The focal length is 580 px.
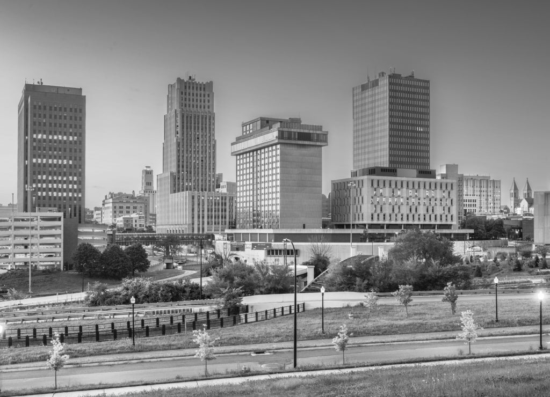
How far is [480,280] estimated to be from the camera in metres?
77.7

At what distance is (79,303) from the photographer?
224 feet

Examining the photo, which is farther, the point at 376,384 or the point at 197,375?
the point at 197,375

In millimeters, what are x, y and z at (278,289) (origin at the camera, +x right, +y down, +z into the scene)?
(411, 10706, 68375)

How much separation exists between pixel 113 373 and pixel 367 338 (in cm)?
1668

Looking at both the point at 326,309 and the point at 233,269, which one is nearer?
the point at 326,309

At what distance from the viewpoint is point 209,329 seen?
44188 mm

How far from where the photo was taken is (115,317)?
53188mm

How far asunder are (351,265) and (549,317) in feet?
109

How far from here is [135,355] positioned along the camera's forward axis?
115 feet

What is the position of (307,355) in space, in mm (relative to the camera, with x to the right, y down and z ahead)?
(1870, 9074, 33469)

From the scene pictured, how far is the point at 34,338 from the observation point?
41.2 m

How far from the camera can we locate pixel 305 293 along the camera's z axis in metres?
58.4

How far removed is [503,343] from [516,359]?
6.99 meters

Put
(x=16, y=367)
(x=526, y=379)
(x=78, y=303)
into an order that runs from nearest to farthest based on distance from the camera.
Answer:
(x=526, y=379) < (x=16, y=367) < (x=78, y=303)

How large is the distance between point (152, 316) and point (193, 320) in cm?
597

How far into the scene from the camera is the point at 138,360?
1316 inches

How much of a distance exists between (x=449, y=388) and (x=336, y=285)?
47.7m

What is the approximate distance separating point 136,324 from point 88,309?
10.9 metres

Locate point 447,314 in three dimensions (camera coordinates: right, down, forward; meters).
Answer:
(13.83, 9.27, 46.56)

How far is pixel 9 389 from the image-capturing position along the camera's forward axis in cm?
2727

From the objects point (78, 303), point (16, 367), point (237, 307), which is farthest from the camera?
point (78, 303)

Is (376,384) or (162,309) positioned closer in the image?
(376,384)
